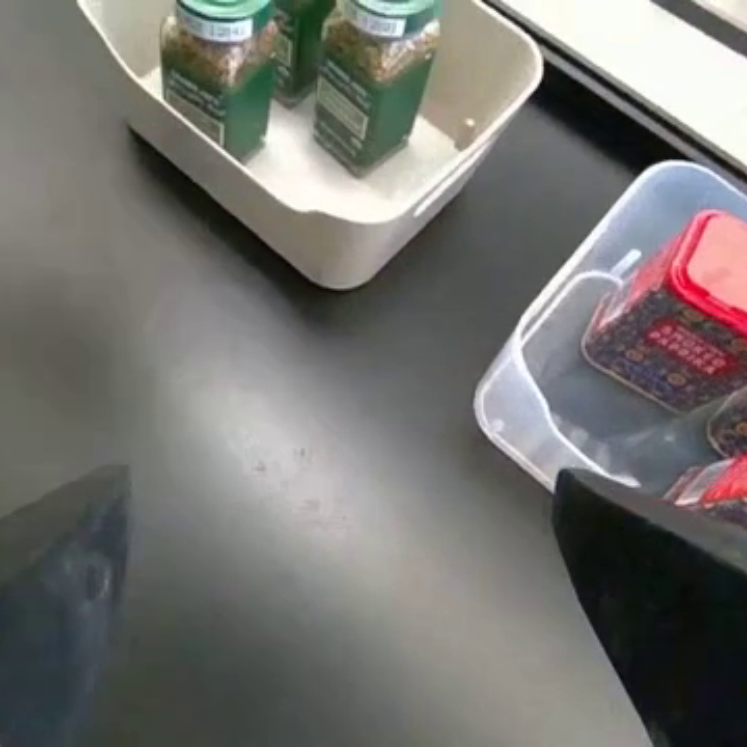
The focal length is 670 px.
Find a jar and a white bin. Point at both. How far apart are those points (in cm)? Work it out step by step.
Jar: at (218, 32), depth ≈ 28.2 cm
White bin: at (339, 220), depth ≈ 28.3 cm
Difference across the image ≈ 9.5 cm
Depth difference = 28.3 − 28.2 = 0.1 cm
Total distance = √(difference across the image² + depth difference²) = √(9.5² + 0.1²) = 9.5 cm
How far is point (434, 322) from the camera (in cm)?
35.3
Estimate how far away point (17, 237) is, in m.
0.35
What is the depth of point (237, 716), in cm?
28.5
